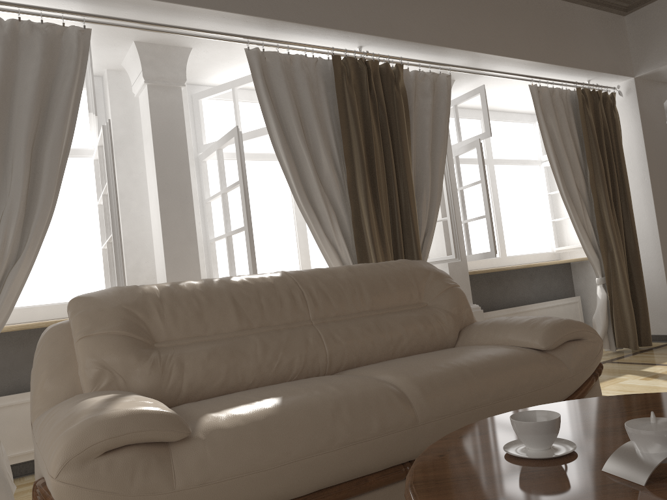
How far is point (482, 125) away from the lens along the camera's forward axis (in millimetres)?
5428

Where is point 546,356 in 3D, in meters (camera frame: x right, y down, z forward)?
(0.84, 0.42, 2.28)

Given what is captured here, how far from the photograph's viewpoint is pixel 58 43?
2.77m

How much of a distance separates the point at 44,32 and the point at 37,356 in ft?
5.14

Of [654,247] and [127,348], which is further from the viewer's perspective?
[654,247]

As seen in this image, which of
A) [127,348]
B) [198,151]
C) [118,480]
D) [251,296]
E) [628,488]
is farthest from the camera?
[198,151]

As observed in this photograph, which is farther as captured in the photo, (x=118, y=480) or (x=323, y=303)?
(x=323, y=303)

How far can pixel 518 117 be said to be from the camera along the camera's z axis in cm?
571

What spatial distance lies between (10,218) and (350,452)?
185cm

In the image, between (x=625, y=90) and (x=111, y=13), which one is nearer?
(x=111, y=13)

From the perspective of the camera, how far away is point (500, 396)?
6.73ft

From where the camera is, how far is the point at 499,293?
5126mm

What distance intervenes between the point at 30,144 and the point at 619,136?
4.50m

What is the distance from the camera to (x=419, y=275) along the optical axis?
281 centimetres

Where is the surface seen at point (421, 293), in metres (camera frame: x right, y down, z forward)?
(0.42, 0.21, 2.76)

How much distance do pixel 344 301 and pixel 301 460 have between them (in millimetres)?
976

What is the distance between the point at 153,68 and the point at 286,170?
0.96 metres

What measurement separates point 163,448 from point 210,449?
121 mm

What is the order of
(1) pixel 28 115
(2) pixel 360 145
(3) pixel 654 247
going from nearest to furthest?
(1) pixel 28 115 → (2) pixel 360 145 → (3) pixel 654 247

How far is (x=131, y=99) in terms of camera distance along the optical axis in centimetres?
363

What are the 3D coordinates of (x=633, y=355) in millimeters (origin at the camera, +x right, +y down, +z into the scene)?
(2335, 819, 4497)

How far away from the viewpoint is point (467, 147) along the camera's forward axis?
454 cm

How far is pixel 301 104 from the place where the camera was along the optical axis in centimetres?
345
